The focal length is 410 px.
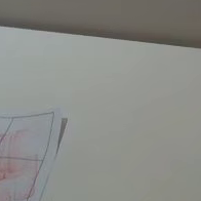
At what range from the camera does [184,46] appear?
0.358 metres

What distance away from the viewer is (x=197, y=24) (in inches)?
13.49

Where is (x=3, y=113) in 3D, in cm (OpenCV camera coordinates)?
(-6.6, 1.0, 30.1)

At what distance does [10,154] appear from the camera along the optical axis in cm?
27.4

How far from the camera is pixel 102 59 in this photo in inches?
13.27

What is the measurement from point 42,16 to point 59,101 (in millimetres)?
110

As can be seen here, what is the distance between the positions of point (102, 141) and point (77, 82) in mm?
63

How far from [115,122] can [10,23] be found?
167mm

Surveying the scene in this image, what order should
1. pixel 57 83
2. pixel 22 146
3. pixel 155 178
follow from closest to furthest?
pixel 155 178
pixel 22 146
pixel 57 83

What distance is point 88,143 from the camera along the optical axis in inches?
10.80

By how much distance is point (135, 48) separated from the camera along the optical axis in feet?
1.124

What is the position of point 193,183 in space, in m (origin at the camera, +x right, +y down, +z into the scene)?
(0.057, 0.051, 0.242)

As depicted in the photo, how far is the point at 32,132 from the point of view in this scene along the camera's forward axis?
0.937ft

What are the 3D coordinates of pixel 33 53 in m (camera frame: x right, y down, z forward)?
(-0.052, -0.037, 0.349)

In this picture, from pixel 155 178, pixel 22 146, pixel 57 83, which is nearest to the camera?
pixel 155 178

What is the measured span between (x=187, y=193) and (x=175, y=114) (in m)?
0.066

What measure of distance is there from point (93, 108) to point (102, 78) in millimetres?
32

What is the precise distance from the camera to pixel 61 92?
311 millimetres

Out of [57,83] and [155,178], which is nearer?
[155,178]

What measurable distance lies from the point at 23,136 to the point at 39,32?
122mm

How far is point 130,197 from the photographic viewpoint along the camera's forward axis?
0.788 ft
